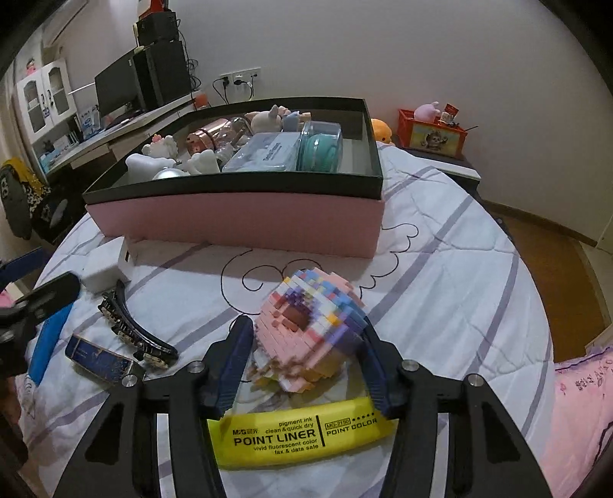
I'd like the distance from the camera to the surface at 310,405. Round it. approximately 4 inches
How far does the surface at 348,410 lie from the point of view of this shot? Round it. approximately 3 inches
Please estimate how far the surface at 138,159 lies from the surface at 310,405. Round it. approximately 10 inches
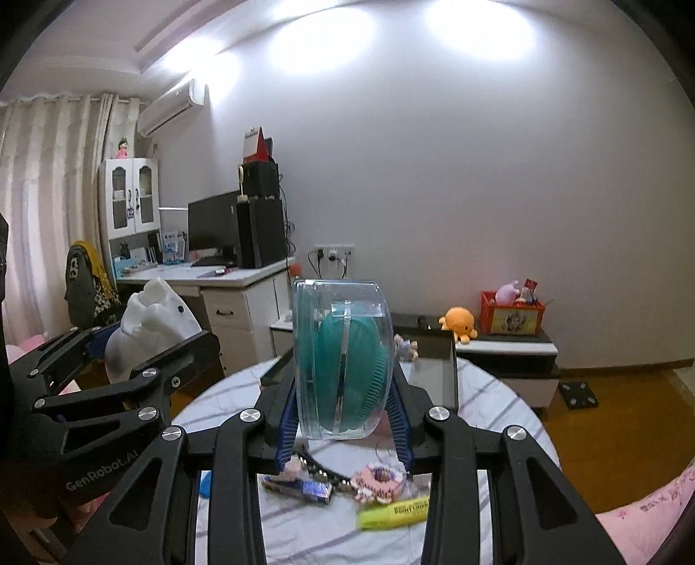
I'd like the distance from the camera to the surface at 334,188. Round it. approximately 56 inches
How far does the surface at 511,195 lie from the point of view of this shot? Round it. approximately 44 inches
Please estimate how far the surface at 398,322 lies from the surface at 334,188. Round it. approximately 32 inches
